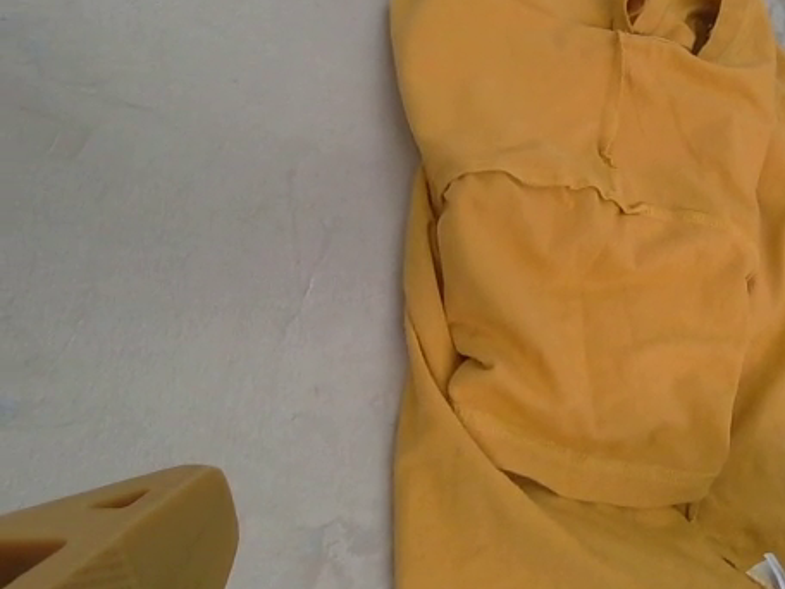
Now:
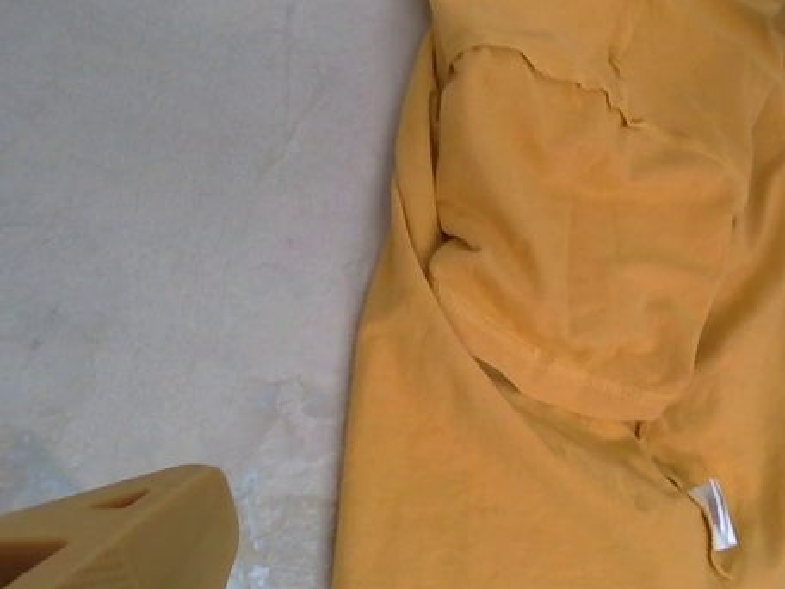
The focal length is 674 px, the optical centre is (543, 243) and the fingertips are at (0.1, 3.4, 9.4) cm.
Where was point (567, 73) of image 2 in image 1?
[554, 179]
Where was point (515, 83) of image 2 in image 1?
[505, 200]
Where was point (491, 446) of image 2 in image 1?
[535, 558]
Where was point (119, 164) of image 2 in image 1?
[154, 350]
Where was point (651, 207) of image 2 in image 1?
[661, 287]
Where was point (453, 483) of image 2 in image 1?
out of view
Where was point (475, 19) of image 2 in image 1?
[459, 150]
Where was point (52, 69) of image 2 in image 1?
[89, 277]
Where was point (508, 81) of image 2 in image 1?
[497, 201]
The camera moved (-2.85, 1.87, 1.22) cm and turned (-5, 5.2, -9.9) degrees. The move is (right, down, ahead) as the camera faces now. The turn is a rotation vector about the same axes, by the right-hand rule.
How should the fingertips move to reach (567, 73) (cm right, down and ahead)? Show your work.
Match in image 1: (554, 179)
Lens distortion: small
Without the rotation = (554, 179) rotated by (5, -5.2, 9.9) degrees = (509, 117)
Parallax in x = 509 - 567 = -58 px
Pixels from centre = 509 - 543 = -34 px
Depth = (focal length · move right - pixels from centre · move ahead) / parallax = (674 · (-2.85) - (-34) · 1.22) / (-58) = (-1920.9 - (-41.48)) / (-58) = -1879.42 / (-58) = 32.4 cm
Right of the camera = (x - centre x) · depth / focal length = (567 - 543) · 32.4 / 674 = 1.2 cm
Down from the camera = (y - centre y) · depth / focal length = (73 - 243) · 32.4 / 674 = -8.2 cm
Offset = (right, down, depth) - fingertips = (1.2, -8.2, 32.4) - (0.1, 3.4, 9.4) = (1.1, -11.6, 23.0) cm
Between the fingers? no
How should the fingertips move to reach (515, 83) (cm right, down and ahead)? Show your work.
Match in image 1: (505, 200)
Lens distortion: small
Without the rotation = (505, 200) rotated by (5, -5.2, 9.9) degrees = (456, 129)
Parallax in x = 456 - 515 = -59 px
Pixels from centre = 456 - 543 = -87 px
Depth = (focal length · move right - pixels from centre · move ahead) / parallax = (674 · (-2.85) - (-87) · 1.22) / (-59) = (-1920.9 - (-106.14)) / (-59) = -1814.76 / (-59) = 30.8 cm
Right of the camera = (x - centre x) · depth / focal length = (515 - 543) · 30.8 / 674 = -1.3 cm
Down from the camera = (y - centre y) · depth / focal length = (83 - 243) · 30.8 / 674 = -7.3 cm
Offset = (right, down, depth) - fingertips = (-1.3, -7.3, 30.8) - (0.1, 3.4, 9.4) = (-1.4, -10.7, 21.4) cm
Between the fingers? no
